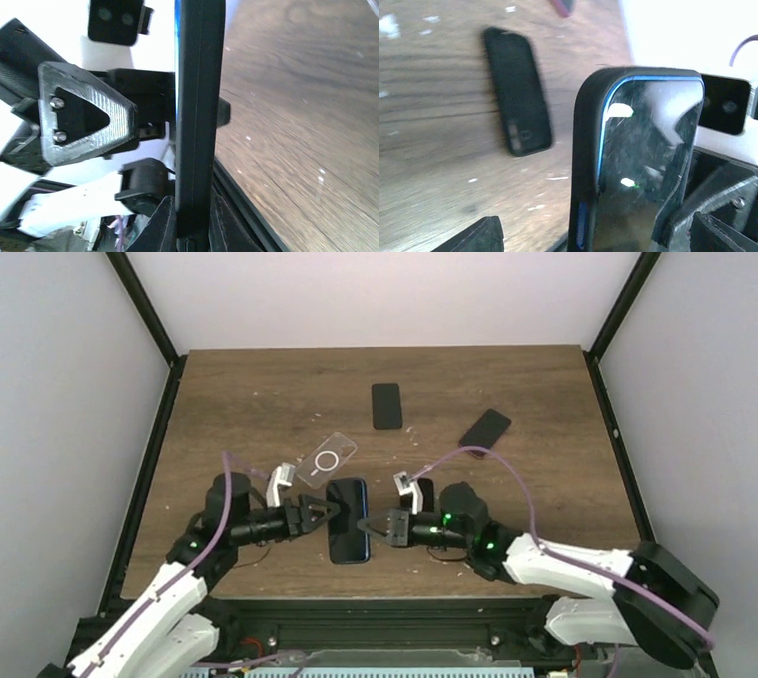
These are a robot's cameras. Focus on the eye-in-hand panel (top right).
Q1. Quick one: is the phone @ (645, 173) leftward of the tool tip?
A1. No

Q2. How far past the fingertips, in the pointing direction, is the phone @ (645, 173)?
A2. Around 2.0 centimetres to go.

